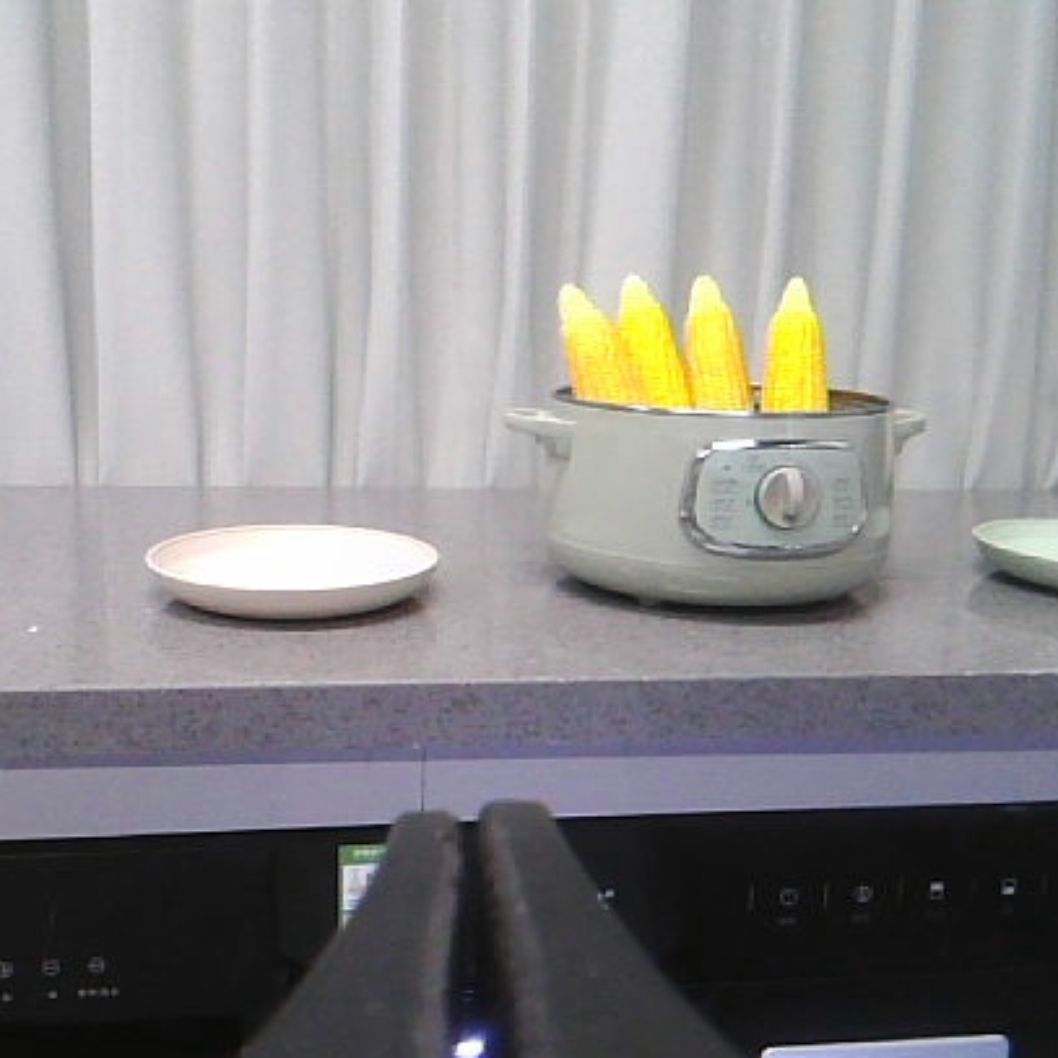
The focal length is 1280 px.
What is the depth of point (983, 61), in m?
1.317
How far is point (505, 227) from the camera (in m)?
1.253
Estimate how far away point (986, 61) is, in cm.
131.6
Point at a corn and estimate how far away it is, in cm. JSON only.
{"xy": [796, 370], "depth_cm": 92.5}
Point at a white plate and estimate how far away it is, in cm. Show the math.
Pixel: (386, 570)
Endpoints: (154, 571), (430, 571)
Size in the image = 430 - 154 = 276 px
Physical size ≈ 17.8 cm
Depth = focal length · physical size / size in the image = 1280 · 17.8 / 276 = 82.6 cm
